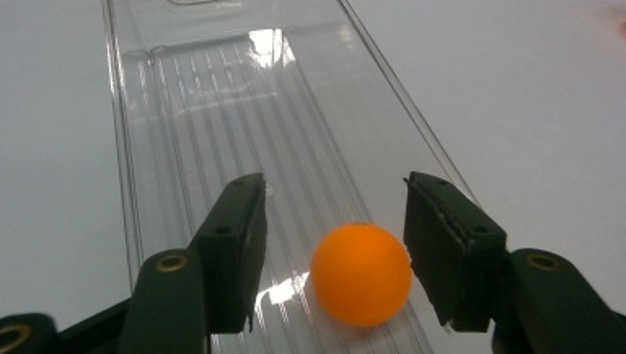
measured depth of the ball at (x=362, y=273) (cm): 13.4
camera-to-surface at (x=385, y=79) distance (cm): 23.9
the surface at (x=13, y=131) distance from lens (cm): 19.4
the surface at (x=173, y=128) depth value (cm): 20.2
the surface at (x=349, y=351) z distance from camera (cm): 15.2
the surface at (x=258, y=212) camera distance (cm): 8.3
real distance the surface at (x=349, y=351) to the ball at (x=362, y=273) (cm): 4.3
the surface at (x=180, y=170) range from camera (cm): 18.9
